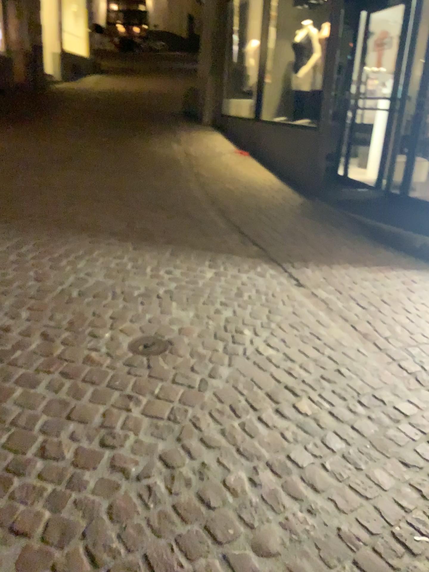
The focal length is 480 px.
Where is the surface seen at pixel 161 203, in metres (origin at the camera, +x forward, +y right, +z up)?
(4.55, -0.50, 0.72)

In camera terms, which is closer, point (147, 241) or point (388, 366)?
point (388, 366)

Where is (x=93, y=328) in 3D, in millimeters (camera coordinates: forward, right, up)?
(2377, -593, -241)

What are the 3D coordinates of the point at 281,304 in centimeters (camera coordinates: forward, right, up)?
(299, 42, -15)

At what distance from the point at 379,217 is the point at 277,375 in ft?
9.82

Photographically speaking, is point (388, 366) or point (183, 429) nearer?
point (183, 429)

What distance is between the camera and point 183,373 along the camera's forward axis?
2.16 metres

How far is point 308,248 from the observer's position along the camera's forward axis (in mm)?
3949

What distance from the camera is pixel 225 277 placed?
3246 mm

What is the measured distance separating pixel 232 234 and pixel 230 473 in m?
2.63

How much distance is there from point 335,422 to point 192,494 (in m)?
0.75

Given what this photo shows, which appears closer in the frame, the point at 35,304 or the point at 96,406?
the point at 96,406

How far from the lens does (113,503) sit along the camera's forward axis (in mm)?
1478

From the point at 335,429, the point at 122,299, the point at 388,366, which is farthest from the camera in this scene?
the point at 122,299

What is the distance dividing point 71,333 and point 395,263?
8.48ft

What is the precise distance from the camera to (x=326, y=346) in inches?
102

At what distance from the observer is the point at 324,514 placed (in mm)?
1572

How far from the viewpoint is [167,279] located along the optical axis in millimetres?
3059

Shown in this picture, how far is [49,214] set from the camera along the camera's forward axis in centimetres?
381

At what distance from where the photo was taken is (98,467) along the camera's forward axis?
1593 mm

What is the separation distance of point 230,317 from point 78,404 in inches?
43.1

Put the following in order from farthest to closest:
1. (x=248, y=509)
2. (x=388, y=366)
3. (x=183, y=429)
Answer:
(x=388, y=366)
(x=183, y=429)
(x=248, y=509)

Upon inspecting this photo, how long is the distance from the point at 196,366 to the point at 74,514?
3.00 feet
